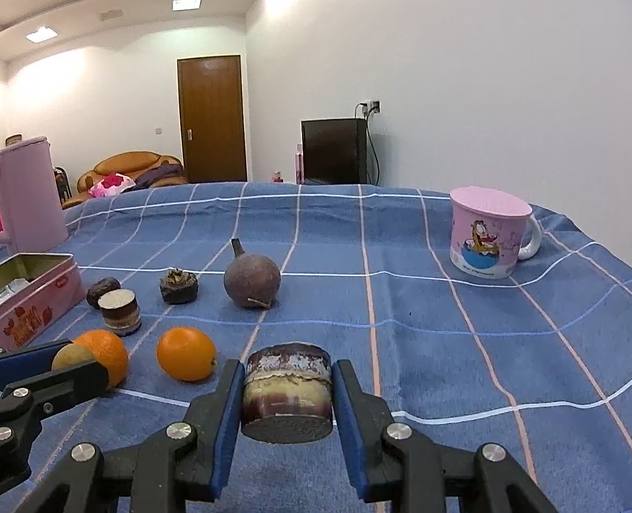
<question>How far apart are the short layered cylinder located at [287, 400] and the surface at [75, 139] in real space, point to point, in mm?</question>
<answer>Looks like 4771 mm.</answer>
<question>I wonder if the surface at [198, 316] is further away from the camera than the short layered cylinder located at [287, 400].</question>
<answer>yes</answer>
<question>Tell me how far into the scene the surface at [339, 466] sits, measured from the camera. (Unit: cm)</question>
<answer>Looks like 13.2 cm.</answer>
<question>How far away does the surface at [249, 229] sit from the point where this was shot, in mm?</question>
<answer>Somewhere near 454 mm.</answer>
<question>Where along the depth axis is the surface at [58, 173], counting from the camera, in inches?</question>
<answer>Roughly 121.5 in from the viewpoint.</answer>
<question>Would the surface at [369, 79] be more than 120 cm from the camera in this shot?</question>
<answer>yes</answer>
